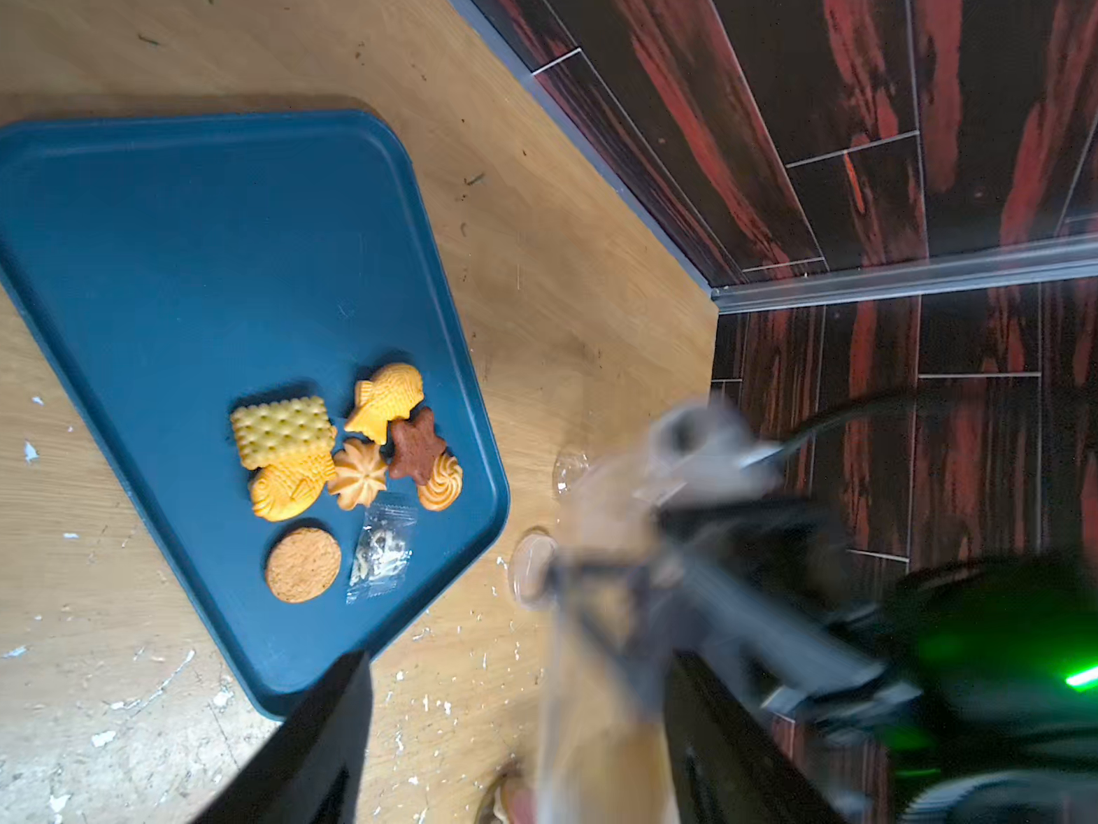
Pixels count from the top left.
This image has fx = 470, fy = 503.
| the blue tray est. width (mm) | 227 |
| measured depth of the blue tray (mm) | 251 |
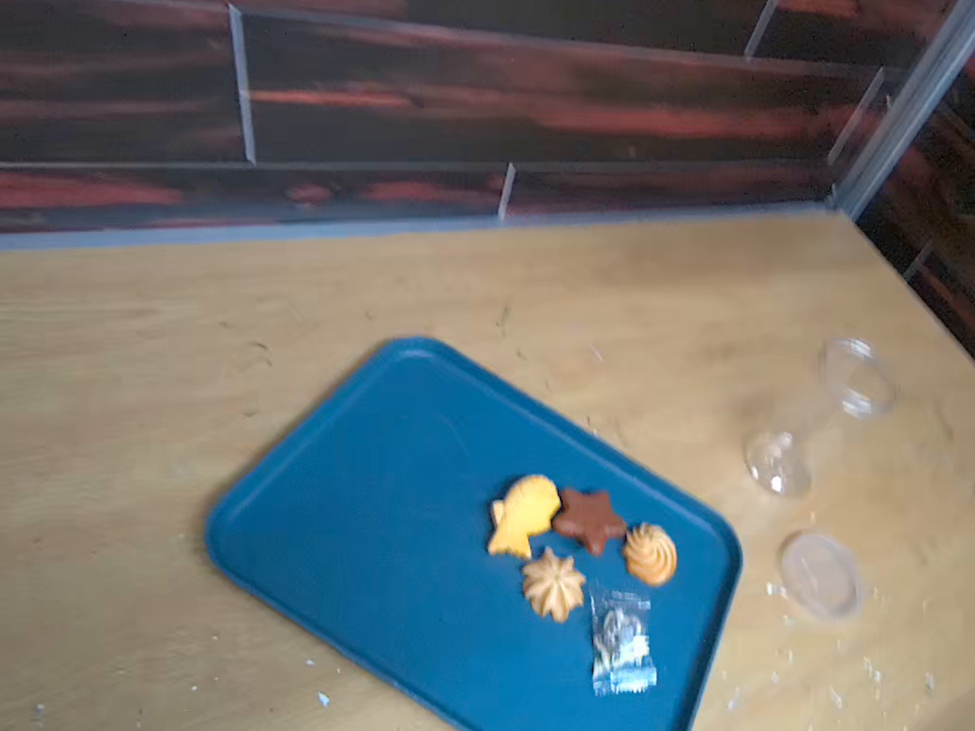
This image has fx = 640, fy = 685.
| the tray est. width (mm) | 219 |
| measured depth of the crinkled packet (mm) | 411 |
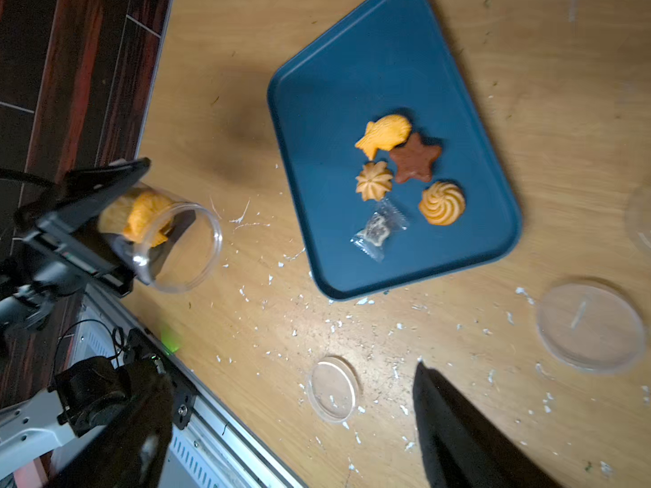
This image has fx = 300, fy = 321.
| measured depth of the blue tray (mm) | 355 |
